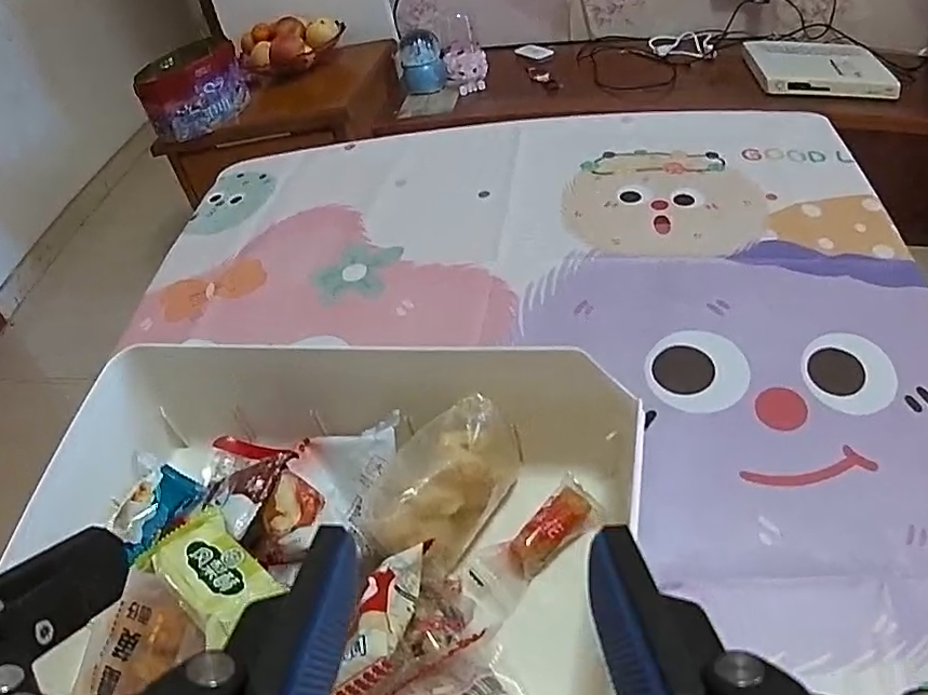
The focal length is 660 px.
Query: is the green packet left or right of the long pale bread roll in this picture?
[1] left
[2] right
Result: 1
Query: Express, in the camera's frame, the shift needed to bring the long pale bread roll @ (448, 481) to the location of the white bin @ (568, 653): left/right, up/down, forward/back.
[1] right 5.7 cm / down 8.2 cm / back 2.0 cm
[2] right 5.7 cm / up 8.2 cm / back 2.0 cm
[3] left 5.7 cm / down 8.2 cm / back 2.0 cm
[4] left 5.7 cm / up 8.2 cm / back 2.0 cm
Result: 1
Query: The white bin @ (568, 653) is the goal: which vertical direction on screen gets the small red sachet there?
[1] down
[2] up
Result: 1
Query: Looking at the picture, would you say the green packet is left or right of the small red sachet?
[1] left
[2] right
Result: 1
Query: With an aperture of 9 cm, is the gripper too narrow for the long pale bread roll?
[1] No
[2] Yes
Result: 1
